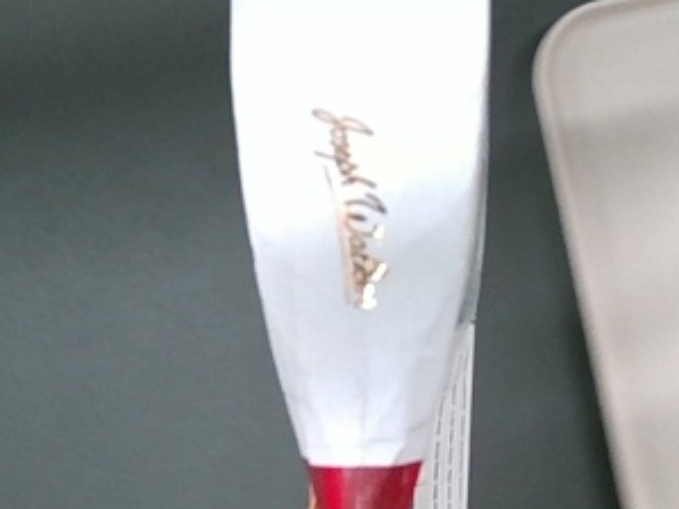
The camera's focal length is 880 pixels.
the point at column 39, row 171 distance from lens (centimetres)	41.9
camera depth of the point at column 403, row 146 (centimetres)	12.3
est. distance the point at column 587, row 376 to the point at column 650, row 21 (centimetres)	16.9
the point at column 166, row 246 → the point at column 403, row 146 length (centimetres)	30.7
